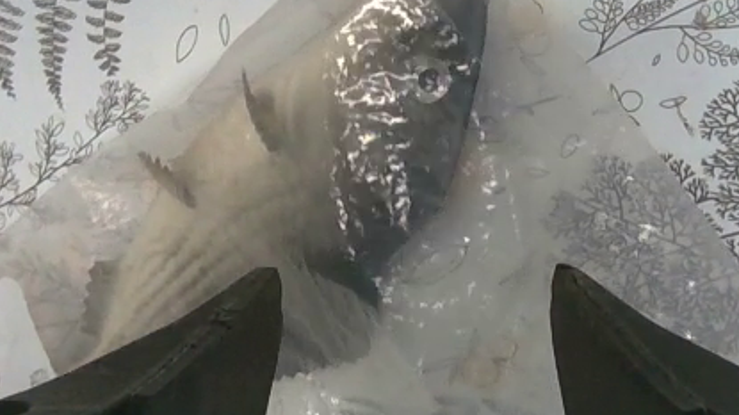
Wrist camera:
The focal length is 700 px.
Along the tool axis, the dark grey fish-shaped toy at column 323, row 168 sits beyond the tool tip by 3.7 cm.
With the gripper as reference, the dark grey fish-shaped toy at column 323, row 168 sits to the left.
